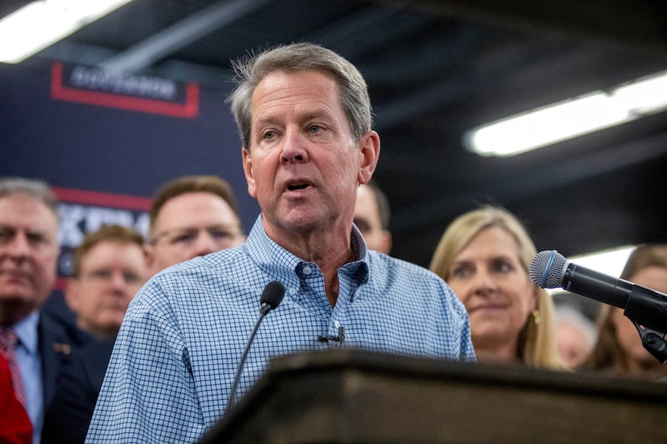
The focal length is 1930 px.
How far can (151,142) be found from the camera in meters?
8.98

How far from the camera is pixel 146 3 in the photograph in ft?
47.7

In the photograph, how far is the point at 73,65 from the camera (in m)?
8.83

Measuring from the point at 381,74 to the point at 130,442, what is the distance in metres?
13.8

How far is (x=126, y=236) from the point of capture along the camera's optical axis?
8734 mm

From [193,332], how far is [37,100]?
4542 mm

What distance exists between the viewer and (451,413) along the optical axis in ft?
7.38

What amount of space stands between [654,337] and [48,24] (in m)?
8.09

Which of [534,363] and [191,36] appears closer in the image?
[534,363]

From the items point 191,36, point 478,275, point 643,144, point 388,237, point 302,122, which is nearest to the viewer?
point 302,122

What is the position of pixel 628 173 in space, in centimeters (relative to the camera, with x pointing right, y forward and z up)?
(330, 2166, 54)

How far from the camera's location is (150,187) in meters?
8.95

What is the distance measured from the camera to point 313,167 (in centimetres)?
457

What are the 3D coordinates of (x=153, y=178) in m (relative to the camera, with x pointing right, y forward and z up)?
(-0.83, 8.97, 0.20)

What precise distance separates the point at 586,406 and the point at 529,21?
25.3 ft

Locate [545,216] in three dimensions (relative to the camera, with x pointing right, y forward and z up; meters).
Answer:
(2.68, 24.37, 0.07)

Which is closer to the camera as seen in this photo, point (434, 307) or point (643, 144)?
point (434, 307)

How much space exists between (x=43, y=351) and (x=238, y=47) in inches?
369

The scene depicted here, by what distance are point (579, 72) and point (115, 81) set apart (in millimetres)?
8296

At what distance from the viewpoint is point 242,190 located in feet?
30.1

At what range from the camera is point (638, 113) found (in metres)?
16.2

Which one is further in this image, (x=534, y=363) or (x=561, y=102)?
(x=561, y=102)

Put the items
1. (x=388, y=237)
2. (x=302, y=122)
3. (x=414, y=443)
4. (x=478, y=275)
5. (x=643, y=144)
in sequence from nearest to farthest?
(x=414, y=443) < (x=302, y=122) < (x=478, y=275) < (x=388, y=237) < (x=643, y=144)
